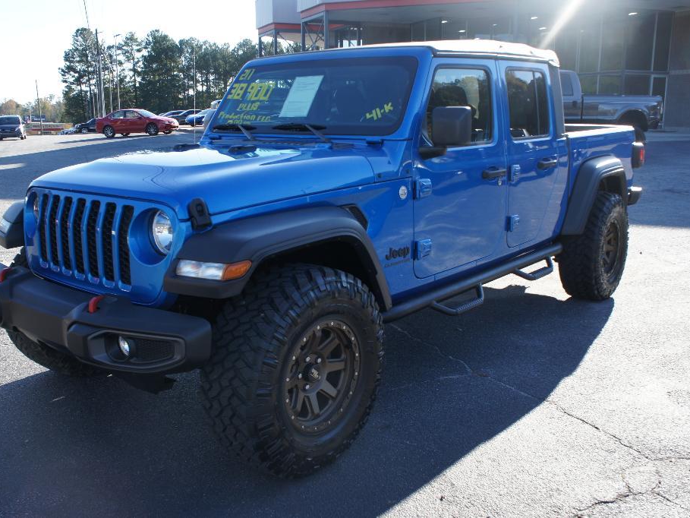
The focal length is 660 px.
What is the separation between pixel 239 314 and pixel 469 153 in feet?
6.20

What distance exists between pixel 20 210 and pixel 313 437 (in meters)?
1.98

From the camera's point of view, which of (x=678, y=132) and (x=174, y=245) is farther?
(x=678, y=132)

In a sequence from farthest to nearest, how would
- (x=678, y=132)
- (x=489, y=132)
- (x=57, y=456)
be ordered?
(x=678, y=132) > (x=489, y=132) > (x=57, y=456)

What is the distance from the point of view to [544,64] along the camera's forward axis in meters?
4.94

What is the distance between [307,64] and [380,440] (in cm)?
230

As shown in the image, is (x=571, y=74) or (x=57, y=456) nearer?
(x=57, y=456)

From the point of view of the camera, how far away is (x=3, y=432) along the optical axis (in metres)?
3.37

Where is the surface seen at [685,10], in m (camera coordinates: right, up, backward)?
(15.84, 11.56, -30.94)

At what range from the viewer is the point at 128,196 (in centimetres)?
278

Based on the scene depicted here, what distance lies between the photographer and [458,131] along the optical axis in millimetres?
3414

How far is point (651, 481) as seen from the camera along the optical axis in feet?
9.72

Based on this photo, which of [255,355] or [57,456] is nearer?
[255,355]

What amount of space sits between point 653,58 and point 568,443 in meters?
33.0

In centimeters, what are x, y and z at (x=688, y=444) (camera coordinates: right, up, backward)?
(170, -92, -329)

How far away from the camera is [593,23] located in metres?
31.2

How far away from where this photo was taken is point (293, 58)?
4246mm

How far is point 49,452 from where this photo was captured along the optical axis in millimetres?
3188

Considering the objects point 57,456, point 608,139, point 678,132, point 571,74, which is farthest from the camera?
point 678,132

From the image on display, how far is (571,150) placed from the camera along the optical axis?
5.04 meters

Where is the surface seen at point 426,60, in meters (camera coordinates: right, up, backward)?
(0.46, 1.13, -3.76)

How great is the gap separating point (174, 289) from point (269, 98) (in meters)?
1.96

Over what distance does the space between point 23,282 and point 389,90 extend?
2147 mm
